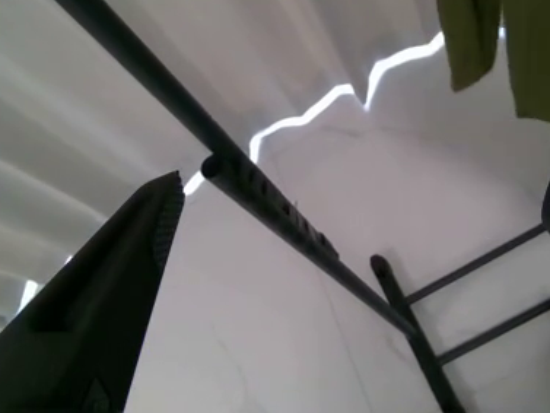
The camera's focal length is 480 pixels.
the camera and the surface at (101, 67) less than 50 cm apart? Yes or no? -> no
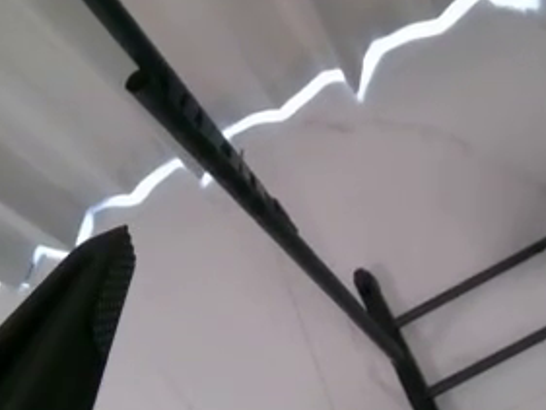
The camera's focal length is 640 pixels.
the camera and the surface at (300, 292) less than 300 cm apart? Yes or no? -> yes
